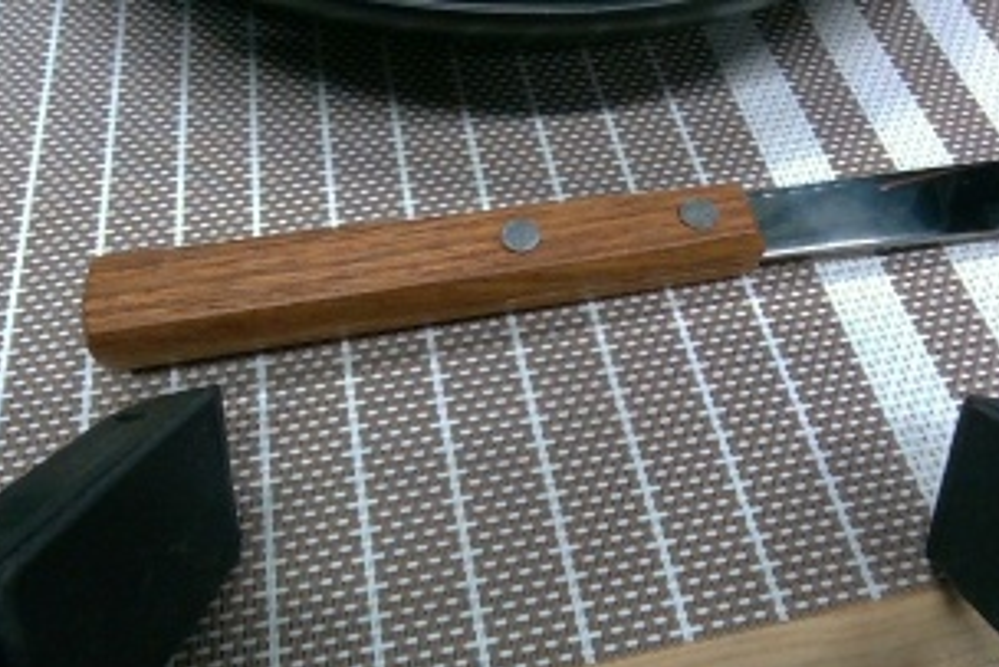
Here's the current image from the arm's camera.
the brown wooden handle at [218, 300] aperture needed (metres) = 0.014
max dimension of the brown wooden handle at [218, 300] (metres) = 0.096
